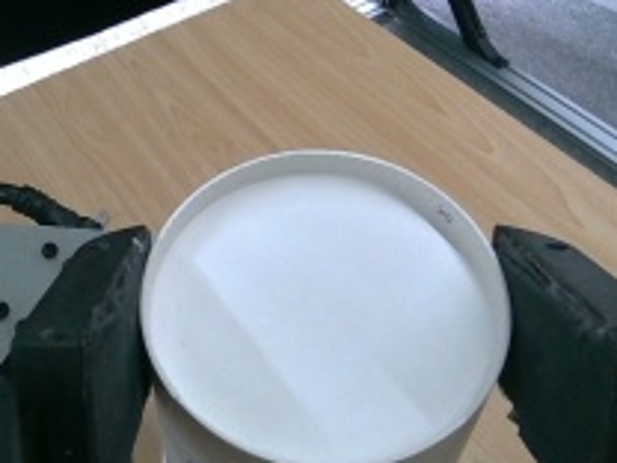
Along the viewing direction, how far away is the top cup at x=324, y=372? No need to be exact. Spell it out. eight centimetres
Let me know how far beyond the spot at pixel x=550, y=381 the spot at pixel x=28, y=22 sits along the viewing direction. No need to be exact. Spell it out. one hundred sixteen centimetres
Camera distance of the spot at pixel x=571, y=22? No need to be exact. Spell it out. one hundred sixty centimetres
